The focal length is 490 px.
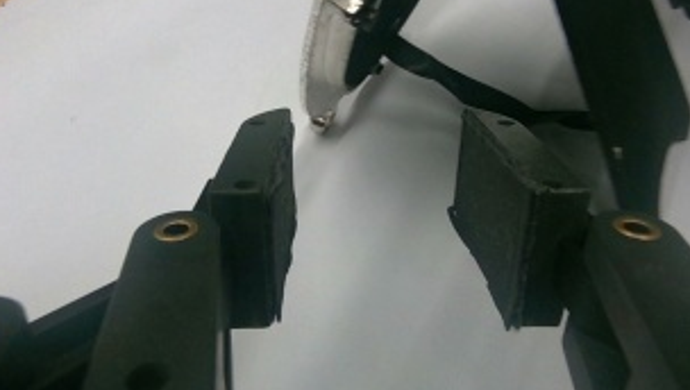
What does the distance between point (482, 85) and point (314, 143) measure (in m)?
0.07

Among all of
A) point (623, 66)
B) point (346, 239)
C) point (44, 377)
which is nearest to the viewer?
point (44, 377)

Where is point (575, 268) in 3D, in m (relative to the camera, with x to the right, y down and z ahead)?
(0.039, 0.012, 0.083)

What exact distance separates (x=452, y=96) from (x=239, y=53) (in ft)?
0.36

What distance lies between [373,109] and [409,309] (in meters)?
0.09

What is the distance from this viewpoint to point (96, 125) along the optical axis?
0.23m

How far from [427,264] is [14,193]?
0.587ft

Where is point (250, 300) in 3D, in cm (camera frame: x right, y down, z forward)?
(-1.7, 1.9, 8.8)

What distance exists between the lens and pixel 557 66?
211mm

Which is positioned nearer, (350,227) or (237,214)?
(237,214)

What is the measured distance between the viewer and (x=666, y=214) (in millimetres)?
165

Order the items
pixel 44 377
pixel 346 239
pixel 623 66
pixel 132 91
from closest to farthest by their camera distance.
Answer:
1. pixel 44 377
2. pixel 623 66
3. pixel 346 239
4. pixel 132 91

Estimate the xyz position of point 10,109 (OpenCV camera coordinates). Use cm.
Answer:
(-16.8, -4.3, 24.4)

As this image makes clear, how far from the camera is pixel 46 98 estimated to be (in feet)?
0.80

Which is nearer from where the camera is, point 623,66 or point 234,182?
point 234,182

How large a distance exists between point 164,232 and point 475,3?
0.22 metres

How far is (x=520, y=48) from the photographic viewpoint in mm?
221

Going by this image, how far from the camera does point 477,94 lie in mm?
202

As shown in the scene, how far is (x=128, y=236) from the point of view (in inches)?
7.57

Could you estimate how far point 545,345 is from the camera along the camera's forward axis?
14.8 centimetres

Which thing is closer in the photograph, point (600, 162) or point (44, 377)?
point (44, 377)

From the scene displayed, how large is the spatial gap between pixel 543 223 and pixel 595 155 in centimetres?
11.8

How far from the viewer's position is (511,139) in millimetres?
97
